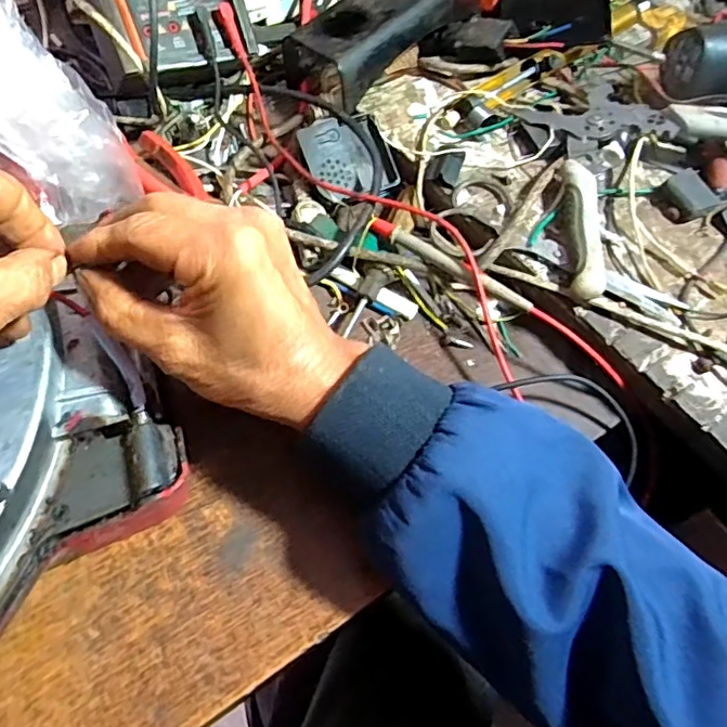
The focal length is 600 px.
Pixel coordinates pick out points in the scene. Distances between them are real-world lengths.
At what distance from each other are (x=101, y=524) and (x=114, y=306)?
3.80 inches

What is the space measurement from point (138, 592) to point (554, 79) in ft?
1.432

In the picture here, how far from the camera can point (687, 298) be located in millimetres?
361

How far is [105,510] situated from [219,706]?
0.325 feet

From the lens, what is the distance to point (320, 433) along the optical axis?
26.4 cm

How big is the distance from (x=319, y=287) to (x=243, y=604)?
0.186m

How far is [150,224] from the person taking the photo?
0.791 feet

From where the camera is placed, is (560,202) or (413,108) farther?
(413,108)

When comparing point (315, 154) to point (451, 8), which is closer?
point (315, 154)

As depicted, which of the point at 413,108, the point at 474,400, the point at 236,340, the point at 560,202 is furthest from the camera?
the point at 413,108

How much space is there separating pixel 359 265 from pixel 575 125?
7.15 inches

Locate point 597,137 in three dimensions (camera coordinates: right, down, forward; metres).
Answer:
(0.156, -0.153, 0.397)

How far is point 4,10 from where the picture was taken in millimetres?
295

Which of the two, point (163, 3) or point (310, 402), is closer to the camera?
point (310, 402)

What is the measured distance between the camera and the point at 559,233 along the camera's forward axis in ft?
1.222

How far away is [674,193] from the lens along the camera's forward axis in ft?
1.250

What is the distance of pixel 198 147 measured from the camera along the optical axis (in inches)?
16.57

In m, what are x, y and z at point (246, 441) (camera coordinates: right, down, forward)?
(-0.064, 0.041, 0.333)

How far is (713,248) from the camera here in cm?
37.7

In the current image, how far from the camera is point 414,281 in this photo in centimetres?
39.0

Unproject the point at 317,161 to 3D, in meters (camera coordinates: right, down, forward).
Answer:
(-0.031, -0.137, 0.393)

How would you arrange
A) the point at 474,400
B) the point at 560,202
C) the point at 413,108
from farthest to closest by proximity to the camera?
the point at 413,108, the point at 560,202, the point at 474,400

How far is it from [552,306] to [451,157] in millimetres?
118
